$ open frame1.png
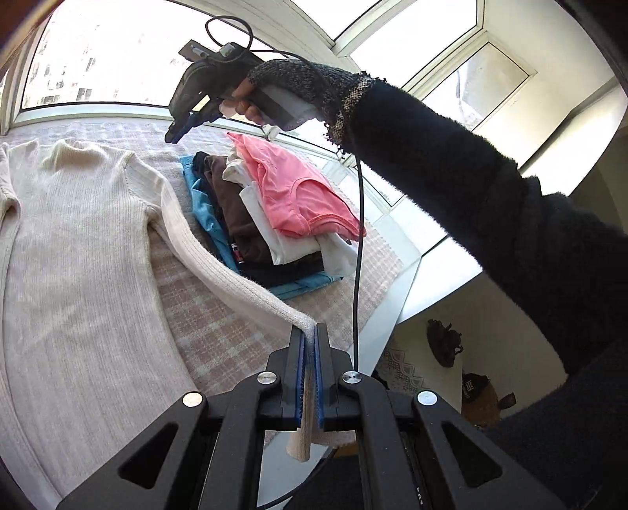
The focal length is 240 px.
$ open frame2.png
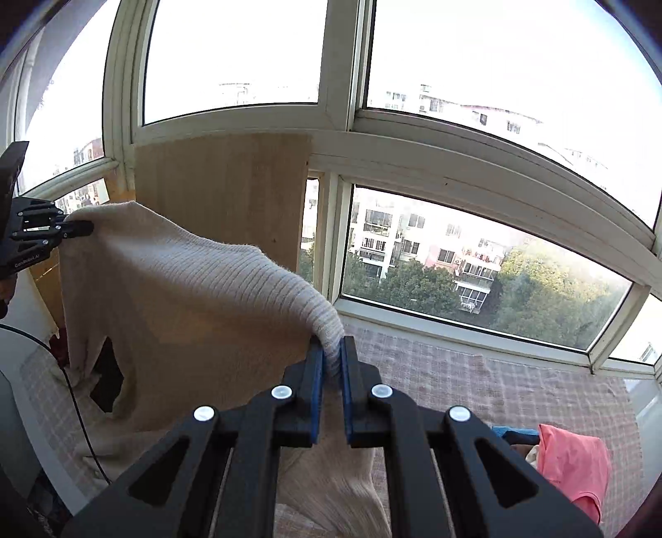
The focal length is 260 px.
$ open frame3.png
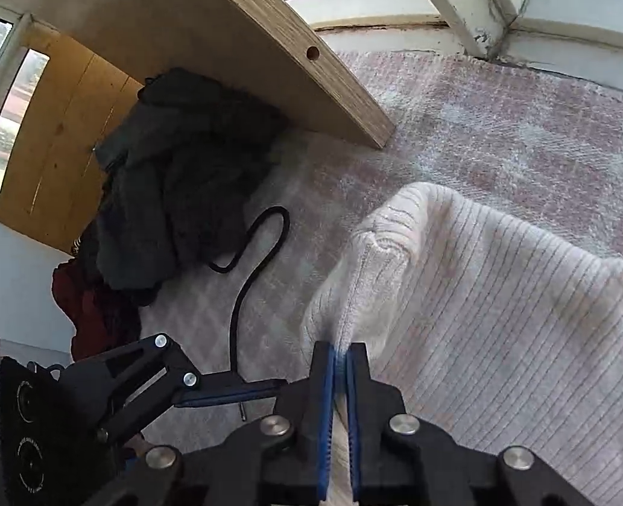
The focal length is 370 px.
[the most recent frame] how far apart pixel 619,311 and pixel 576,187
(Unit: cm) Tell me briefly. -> That's roughly 6.6 cm.
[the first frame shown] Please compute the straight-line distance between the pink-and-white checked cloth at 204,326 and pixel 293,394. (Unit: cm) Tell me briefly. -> Around 20.4 cm, point to point.
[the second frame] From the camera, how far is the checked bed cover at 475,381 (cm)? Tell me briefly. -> I'd say 47.6 cm.
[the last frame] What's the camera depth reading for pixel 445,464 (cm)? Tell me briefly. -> It's about 6.2 cm away.
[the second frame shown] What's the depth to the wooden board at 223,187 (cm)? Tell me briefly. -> About 48.3 cm from the camera.
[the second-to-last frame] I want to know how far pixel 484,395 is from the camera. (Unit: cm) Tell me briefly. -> 44.3 cm or so.
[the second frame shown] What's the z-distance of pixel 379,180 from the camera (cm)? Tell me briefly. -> It's roughly 41.5 cm from the lens.
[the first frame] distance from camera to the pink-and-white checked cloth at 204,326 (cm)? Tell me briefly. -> Roughly 24.1 cm from the viewpoint.
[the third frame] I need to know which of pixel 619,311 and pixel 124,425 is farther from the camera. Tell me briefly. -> I think pixel 124,425.
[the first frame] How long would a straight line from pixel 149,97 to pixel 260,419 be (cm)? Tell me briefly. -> Approximately 70.7 cm.
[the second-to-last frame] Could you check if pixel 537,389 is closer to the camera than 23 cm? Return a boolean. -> false
